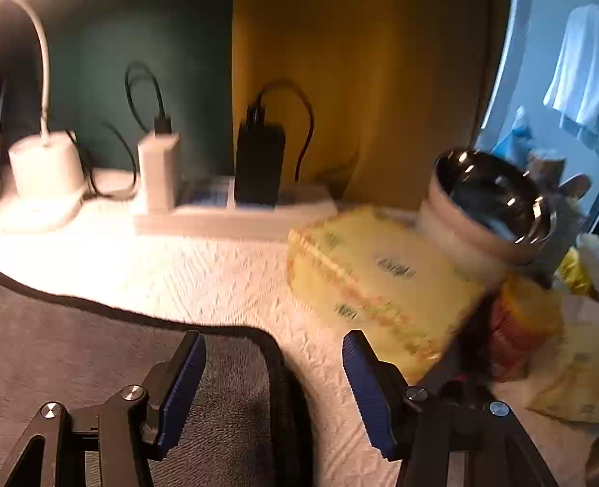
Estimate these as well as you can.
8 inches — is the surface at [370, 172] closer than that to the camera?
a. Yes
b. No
b.
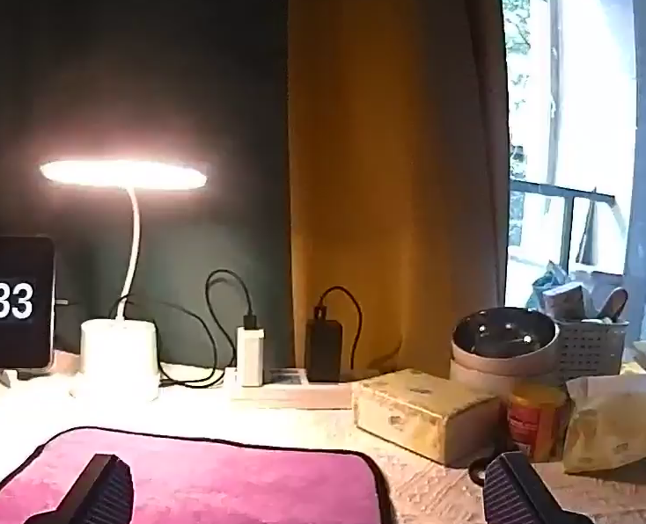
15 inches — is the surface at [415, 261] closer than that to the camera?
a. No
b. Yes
a.
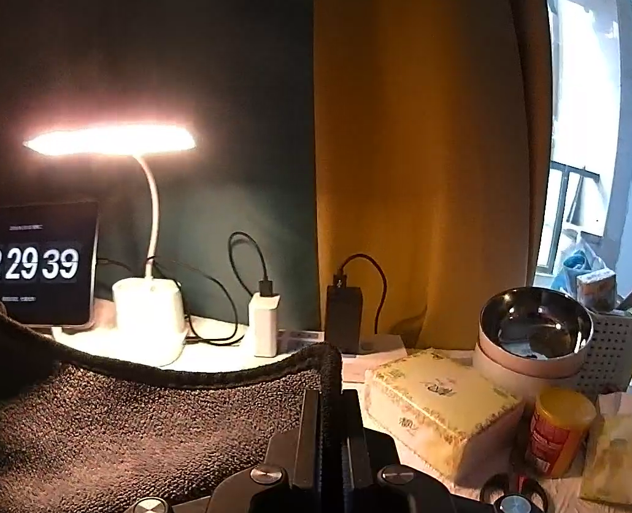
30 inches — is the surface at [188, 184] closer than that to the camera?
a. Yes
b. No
a.
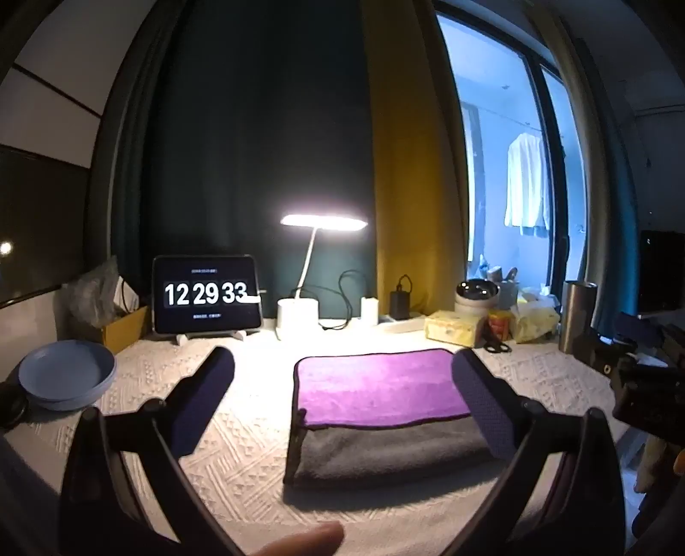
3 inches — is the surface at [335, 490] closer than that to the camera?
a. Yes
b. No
b.
